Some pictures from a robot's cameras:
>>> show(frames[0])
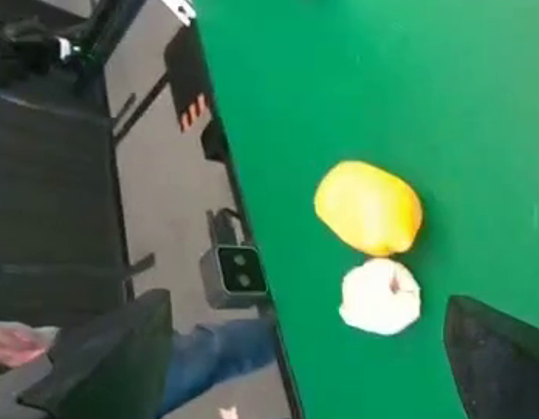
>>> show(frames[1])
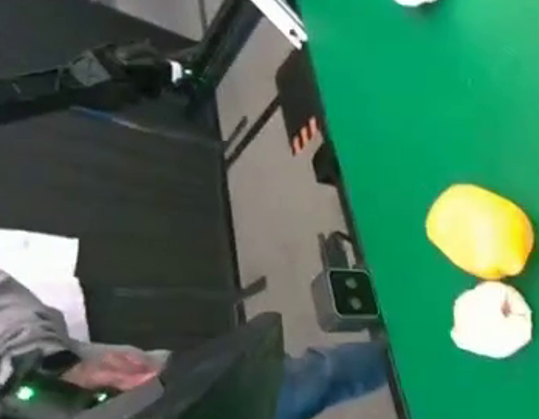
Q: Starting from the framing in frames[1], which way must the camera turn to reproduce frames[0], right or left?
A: Right.
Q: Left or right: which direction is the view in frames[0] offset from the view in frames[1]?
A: Right.
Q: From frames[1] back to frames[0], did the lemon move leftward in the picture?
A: Yes.
